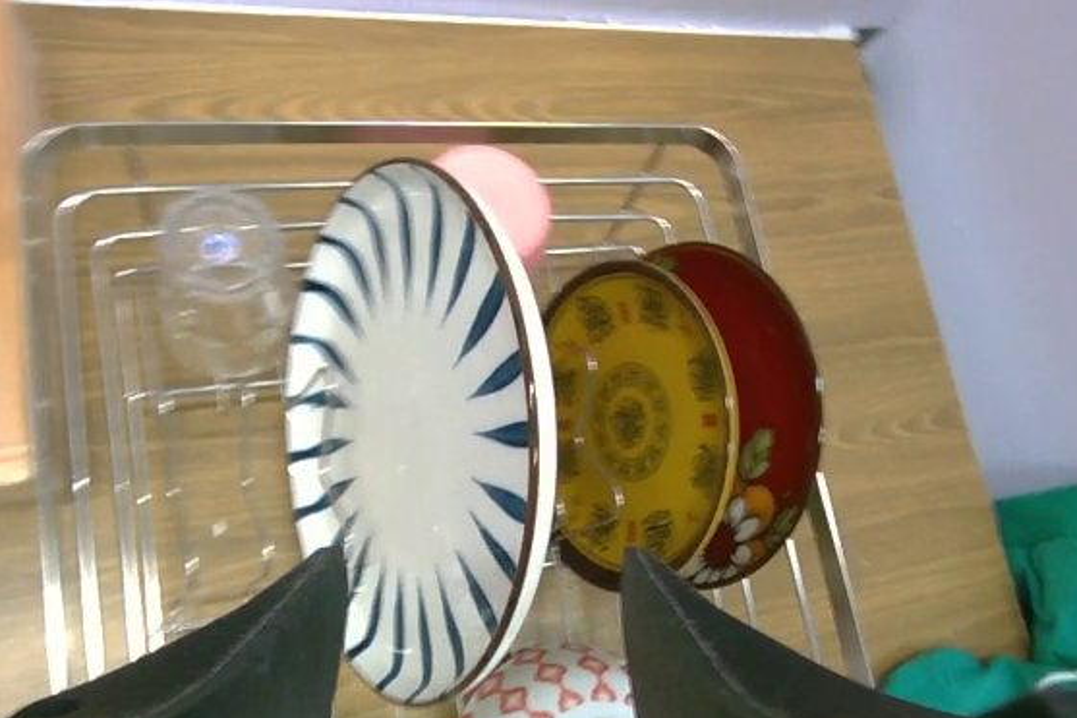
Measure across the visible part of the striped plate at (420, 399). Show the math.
True size ≈ 19.1 cm
Edges: (421, 163), (421, 703)
Size in the image = 703 - 163 = 540 px
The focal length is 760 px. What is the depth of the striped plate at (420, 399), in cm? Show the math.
Depth = focal length * true size / size in the image = 760 * 19.1 / 540 = 26.9 cm
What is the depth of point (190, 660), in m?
0.092
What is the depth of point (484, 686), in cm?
35.9
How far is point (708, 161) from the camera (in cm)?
50.4
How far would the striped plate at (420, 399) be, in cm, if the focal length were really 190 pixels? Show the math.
Depth = focal length * true size / size in the image = 190 * 19.1 / 540 = 6.7 cm
